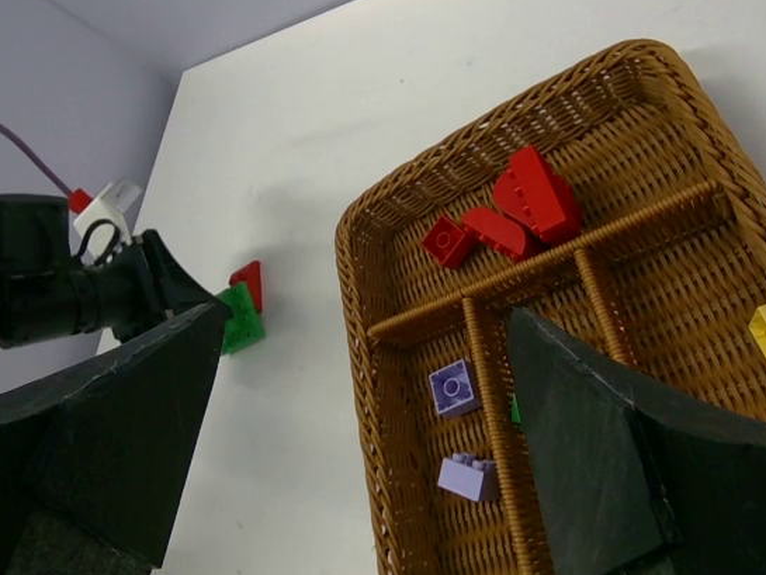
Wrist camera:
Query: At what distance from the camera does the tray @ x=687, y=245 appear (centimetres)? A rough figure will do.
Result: 35 cm
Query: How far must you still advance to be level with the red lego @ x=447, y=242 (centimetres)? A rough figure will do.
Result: 21 cm
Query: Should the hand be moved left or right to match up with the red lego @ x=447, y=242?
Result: right
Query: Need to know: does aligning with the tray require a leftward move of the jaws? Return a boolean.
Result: false
